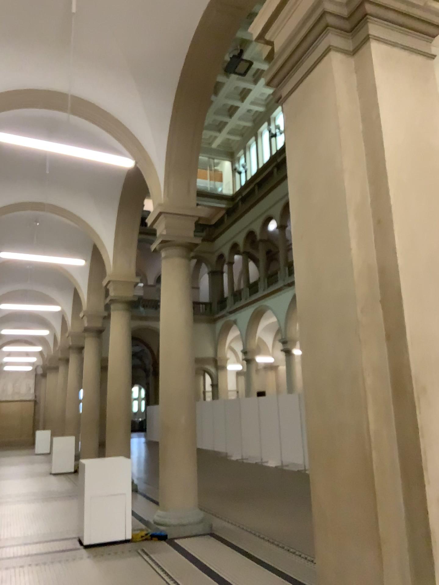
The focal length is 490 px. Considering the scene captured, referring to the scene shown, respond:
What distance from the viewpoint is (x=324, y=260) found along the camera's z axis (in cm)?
318

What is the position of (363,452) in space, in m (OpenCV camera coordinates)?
(0.79, 0.90, 2.73)

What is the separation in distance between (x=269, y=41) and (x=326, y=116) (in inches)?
44.8

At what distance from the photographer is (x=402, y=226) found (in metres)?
2.92

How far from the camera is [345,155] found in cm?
314

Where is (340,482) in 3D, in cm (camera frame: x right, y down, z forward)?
(71, 113, 290)

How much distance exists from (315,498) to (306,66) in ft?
9.64

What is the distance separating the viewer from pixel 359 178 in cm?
311

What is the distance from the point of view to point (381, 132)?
3086 millimetres

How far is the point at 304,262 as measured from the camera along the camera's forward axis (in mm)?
3379

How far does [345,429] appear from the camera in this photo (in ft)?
9.55

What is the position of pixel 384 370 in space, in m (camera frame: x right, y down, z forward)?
(0.92, 0.45, 2.76)

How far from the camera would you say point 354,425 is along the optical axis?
284 cm

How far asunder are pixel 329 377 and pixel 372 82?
1.91 m

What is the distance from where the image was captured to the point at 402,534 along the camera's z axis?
2.57 meters

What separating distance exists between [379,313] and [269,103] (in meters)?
2.07
